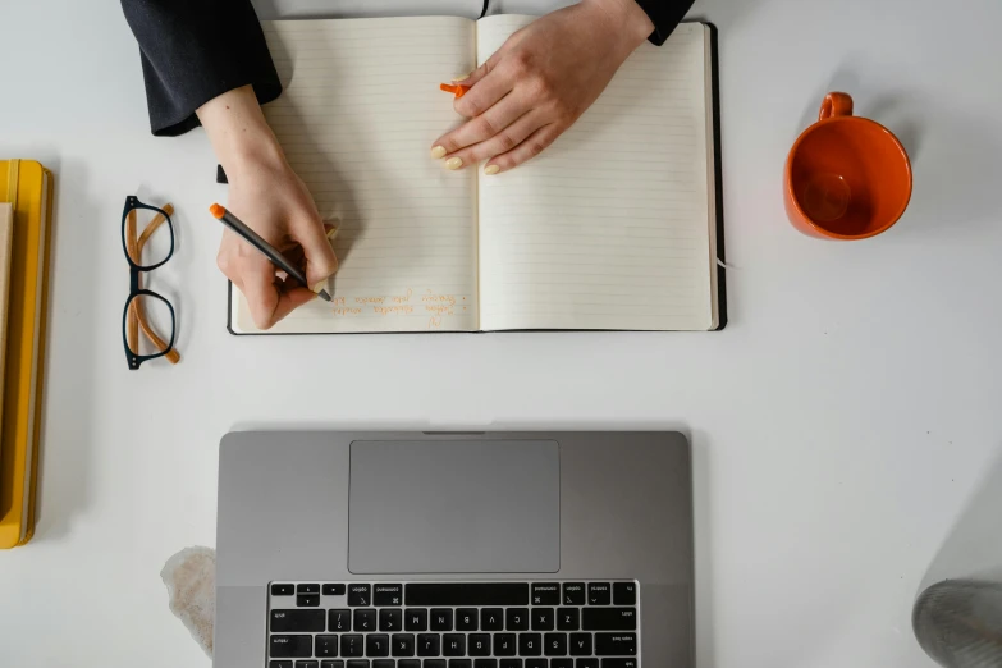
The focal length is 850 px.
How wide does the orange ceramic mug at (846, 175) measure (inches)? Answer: It's about 3.7 inches across.
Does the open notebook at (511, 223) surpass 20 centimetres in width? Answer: Yes.
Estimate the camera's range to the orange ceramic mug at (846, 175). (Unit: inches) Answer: It's about 25.3 inches away.
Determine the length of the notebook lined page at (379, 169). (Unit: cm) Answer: It's 23.5 centimetres long.
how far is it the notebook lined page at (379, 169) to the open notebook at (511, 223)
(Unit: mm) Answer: The distance is about 107 millimetres.
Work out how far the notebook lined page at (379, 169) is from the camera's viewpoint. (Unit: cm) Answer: It's about 63.7 centimetres away.
